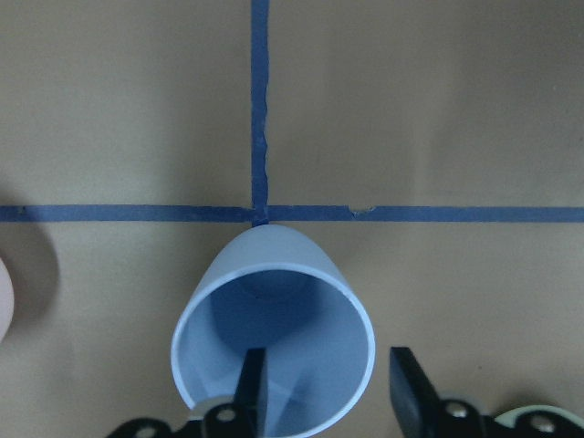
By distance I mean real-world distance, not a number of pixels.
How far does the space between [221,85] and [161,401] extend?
0.208 metres

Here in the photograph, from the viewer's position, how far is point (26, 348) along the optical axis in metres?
0.267

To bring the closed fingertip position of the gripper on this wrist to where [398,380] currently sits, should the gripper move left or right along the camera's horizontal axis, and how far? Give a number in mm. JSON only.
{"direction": "right", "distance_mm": 22}

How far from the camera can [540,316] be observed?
11.11 inches

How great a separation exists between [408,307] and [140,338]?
174 millimetres

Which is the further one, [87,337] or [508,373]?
[508,373]

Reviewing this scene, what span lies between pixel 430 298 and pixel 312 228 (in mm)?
91

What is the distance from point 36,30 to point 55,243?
0.386 ft

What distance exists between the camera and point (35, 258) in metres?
0.253

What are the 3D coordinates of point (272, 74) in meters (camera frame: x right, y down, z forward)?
(-0.012, -0.081, 0.235)

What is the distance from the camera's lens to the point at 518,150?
25.3 cm

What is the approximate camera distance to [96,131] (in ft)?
0.778

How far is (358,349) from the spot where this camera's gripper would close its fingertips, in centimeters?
2.5

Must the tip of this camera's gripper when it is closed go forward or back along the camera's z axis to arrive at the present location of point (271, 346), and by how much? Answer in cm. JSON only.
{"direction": "forward", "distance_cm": 7.2}

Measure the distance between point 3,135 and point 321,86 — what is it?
0.589 feet

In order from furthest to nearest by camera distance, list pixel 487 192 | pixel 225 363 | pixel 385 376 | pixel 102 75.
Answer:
pixel 385 376 → pixel 487 192 → pixel 102 75 → pixel 225 363

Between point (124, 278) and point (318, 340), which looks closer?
point (318, 340)

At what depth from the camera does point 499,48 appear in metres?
0.237

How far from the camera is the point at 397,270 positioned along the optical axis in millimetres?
268

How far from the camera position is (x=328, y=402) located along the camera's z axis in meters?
0.180

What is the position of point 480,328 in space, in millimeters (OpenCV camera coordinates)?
(124, 72, 282)

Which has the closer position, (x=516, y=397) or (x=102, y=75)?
(x=102, y=75)

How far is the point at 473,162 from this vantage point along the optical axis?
0.831 feet

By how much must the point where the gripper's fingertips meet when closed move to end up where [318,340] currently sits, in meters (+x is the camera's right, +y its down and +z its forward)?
(0.000, 0.005, 0.060)

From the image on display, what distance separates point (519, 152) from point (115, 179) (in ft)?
0.784

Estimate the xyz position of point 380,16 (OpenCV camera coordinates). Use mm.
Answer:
(46, -111, 230)

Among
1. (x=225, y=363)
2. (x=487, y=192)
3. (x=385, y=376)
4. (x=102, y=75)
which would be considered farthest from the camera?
(x=385, y=376)
